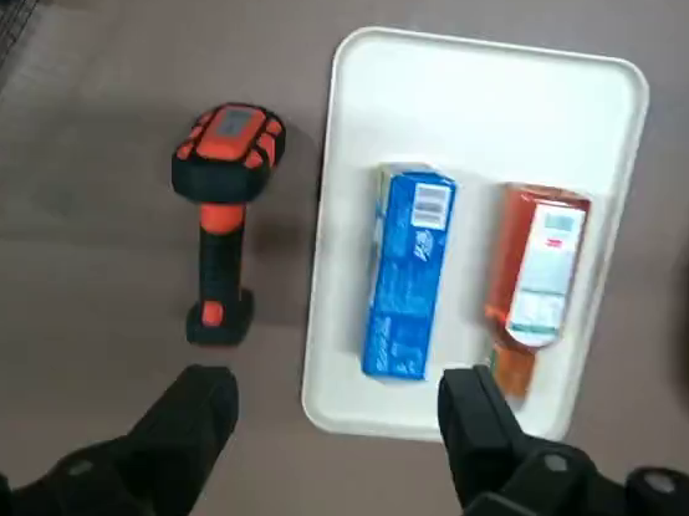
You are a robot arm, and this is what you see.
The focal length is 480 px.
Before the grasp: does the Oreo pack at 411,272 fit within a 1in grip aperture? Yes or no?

no

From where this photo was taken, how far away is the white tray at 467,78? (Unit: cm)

Depth: 40.5cm.

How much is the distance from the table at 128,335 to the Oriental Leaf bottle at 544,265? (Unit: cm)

I get 38.7cm.

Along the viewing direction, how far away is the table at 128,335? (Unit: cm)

About 46.2cm.

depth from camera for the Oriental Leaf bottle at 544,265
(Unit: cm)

38.2cm or so.

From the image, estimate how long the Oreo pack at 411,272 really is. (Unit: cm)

18.0cm or so.

